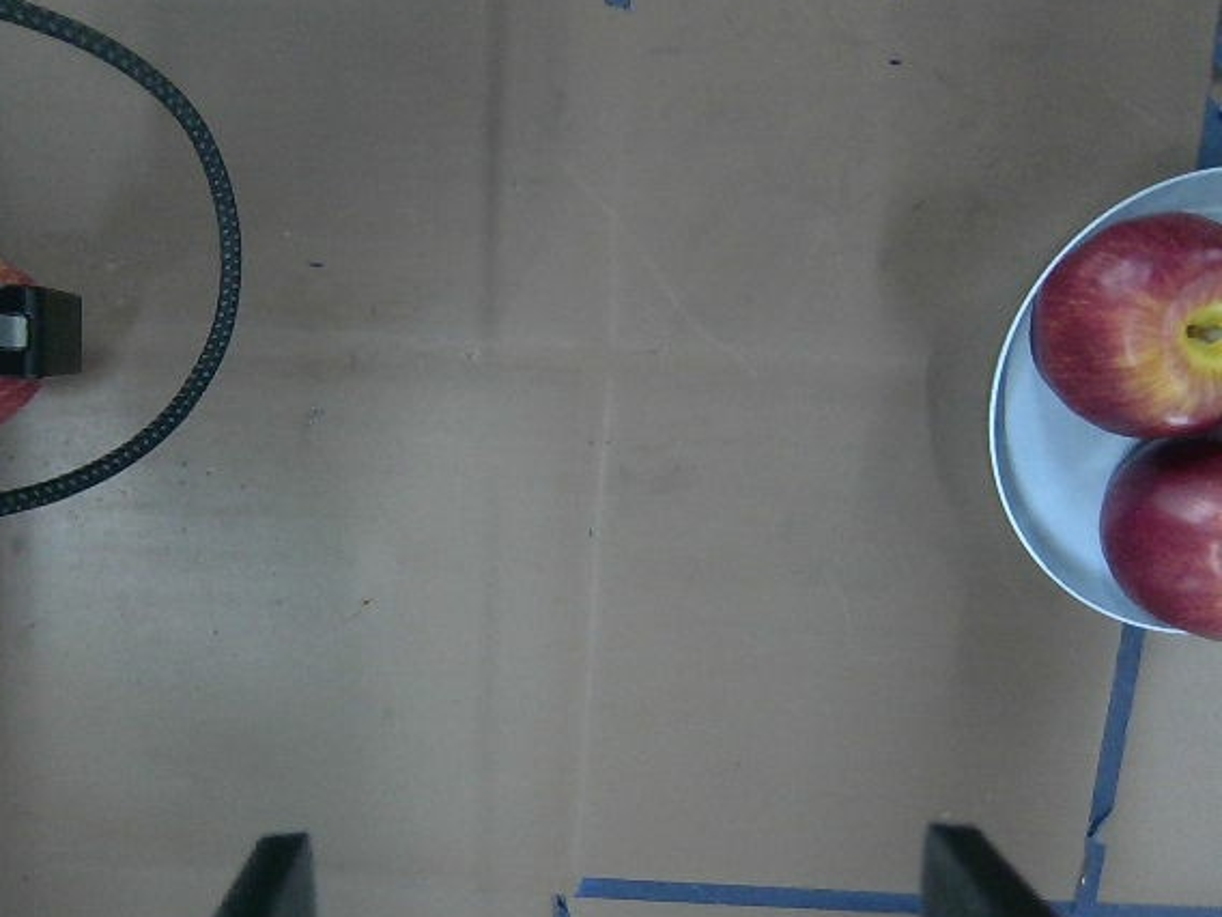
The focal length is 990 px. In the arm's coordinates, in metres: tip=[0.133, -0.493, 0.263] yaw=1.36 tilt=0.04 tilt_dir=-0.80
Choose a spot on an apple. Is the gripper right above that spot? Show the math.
Apple: pixel (1128, 308)
Spot straight below the gripper: (582, 553)
Error right in the picture ≈ 0.183 m
Error up in the picture ≈ 0.094 m
Picture right, in the arm's axes = (cos(yaw), sin(yaw)) = (cos(1.36), sin(1.36)) = (0.209, 0.978)
Picture up, in the arm's axes = (-sin(yaw), cos(yaw)) = (-0.978, 0.209)
Move = error right × picture right + error up × picture up = 0.183 × (0.209, 0.978) + 0.094 × (-0.978, 0.209) = (-0.054, 0.199) m
Goal = tip + move = (0.133, -0.493) + (-0.054, 0.199) = (0.079, -0.294) m
Length of the move = √((-0.054)² + 0.199²) = 0.206 m
Lined up (within 0.02 m)? 0.206 ≥ 0.02, so no
